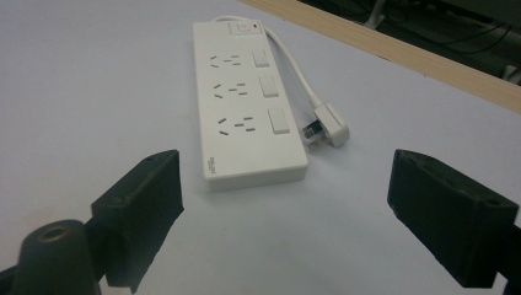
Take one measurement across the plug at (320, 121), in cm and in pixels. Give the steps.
Real size ≈ 3.6 cm
Edge pixels: (314, 109), (332, 144)
Apparent size = √((332 - 314)² + (144 - 109)²) = 39 px
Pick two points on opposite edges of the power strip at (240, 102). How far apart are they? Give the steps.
Real size ≈ 8.4 cm
Edge pixels: (199, 107), (287, 98)
Apparent size = √((287 - 199)² + (107 - 98)²) = 88 px
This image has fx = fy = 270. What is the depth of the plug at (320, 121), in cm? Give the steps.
Distance = focal length · real size / apparent size = 270 · 3.6 / 39 = 24.9 cm
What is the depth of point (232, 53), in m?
0.29
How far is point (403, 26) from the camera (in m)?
1.39
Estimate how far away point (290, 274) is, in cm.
19.3
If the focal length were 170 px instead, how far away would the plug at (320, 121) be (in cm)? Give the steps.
Distance = focal length · real size / apparent size = 170 · 3.6 / 39 = 15.7 cm
